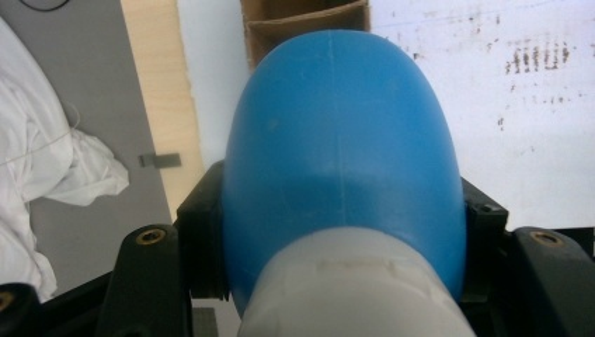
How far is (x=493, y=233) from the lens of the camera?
78mm

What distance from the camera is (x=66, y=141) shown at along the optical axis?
1.127m

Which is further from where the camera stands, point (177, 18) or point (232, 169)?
point (177, 18)

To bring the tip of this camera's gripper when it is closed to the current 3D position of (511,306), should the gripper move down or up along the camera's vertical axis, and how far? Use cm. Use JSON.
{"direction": "down", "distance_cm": 2.4}

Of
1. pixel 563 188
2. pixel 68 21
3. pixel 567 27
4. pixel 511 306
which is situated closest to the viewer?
pixel 511 306

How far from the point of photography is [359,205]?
0.220 feet

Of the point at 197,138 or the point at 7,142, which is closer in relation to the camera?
the point at 197,138

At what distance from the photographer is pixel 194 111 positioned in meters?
0.448

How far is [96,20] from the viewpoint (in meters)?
1.070

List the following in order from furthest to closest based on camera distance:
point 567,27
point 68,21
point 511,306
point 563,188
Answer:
point 68,21 → point 563,188 → point 567,27 → point 511,306

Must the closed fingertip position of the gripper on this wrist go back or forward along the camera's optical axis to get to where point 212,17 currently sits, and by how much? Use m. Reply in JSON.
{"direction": "forward", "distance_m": 0.284}

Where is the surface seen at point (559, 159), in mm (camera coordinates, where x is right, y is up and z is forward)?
(352, 13, 407)

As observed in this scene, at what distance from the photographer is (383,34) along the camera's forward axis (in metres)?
0.383

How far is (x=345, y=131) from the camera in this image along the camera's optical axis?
7.1 centimetres

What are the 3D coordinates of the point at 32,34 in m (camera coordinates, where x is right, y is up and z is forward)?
(-0.961, 0.488, 1.099)

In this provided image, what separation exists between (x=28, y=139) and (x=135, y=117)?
39.9 cm

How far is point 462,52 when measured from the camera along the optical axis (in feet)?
1.251

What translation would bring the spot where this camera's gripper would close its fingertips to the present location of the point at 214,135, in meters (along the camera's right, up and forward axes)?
(-0.131, 0.056, 0.328)

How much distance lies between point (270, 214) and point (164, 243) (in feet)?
0.083

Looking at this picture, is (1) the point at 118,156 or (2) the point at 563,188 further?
(1) the point at 118,156

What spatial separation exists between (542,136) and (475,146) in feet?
0.280

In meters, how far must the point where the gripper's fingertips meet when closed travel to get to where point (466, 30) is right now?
0.374

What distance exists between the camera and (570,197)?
0.420 meters

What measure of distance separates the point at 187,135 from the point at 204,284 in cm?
41.4

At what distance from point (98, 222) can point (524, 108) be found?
147.8cm

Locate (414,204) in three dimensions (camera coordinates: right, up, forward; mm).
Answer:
(27, -8, 69)

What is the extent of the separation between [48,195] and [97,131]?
345mm
